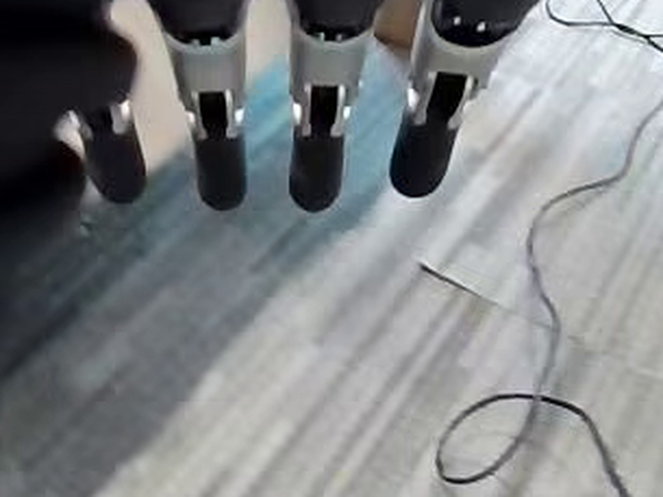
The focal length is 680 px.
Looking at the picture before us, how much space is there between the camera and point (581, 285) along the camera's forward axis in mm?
846

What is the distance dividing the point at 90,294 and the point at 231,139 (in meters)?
0.669

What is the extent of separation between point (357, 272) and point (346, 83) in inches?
26.94

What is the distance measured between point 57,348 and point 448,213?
51.8cm

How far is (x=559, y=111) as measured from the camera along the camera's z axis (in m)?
1.078

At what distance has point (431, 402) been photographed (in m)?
0.720

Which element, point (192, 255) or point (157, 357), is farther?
point (192, 255)

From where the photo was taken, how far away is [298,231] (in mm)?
885

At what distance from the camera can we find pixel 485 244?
2.910ft

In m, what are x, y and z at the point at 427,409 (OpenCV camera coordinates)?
(0.102, 0.173, 0.716)

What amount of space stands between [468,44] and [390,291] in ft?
2.308

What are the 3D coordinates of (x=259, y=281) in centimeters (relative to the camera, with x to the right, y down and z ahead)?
(-8.8, 4.0, 82.3)

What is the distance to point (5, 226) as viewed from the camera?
2.69 inches

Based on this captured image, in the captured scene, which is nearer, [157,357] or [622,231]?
[157,357]

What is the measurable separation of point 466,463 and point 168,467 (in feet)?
0.986

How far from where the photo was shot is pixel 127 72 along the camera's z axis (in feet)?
0.255

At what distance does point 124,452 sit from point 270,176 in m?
0.438

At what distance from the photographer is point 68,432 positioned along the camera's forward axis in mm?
669

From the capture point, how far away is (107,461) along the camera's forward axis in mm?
651

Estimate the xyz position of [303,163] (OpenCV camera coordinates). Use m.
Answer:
(-0.008, -0.023, 0.189)
